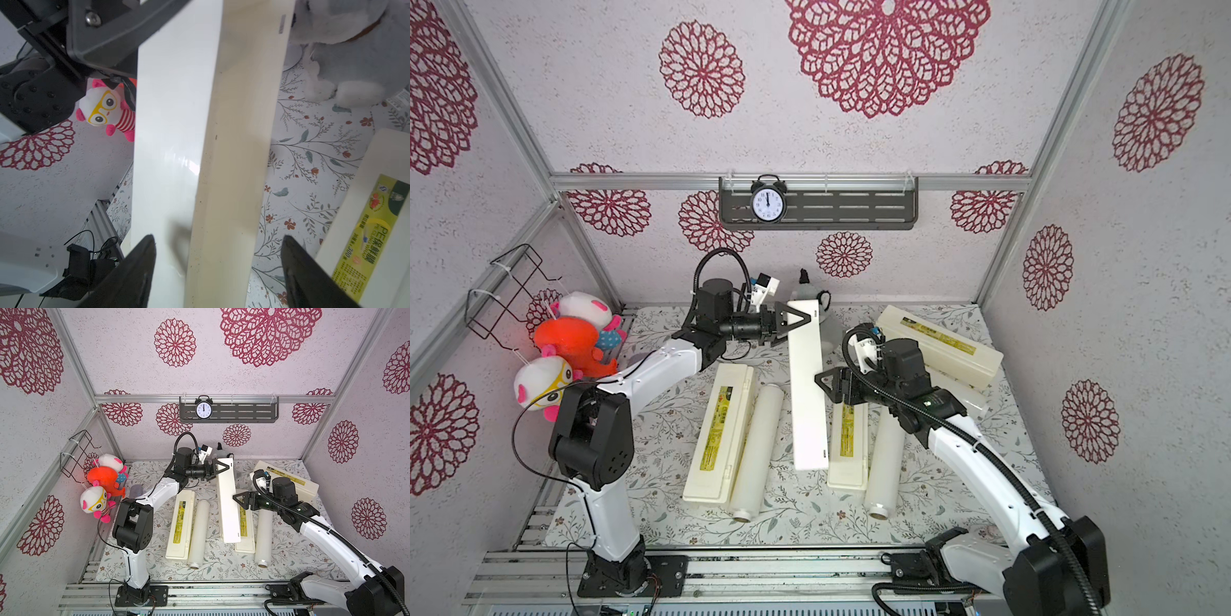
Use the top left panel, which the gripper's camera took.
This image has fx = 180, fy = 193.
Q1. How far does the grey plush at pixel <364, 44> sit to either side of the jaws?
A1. right: 19.0 cm

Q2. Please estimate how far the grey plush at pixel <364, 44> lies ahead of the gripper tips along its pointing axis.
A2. roughly 20.2 cm

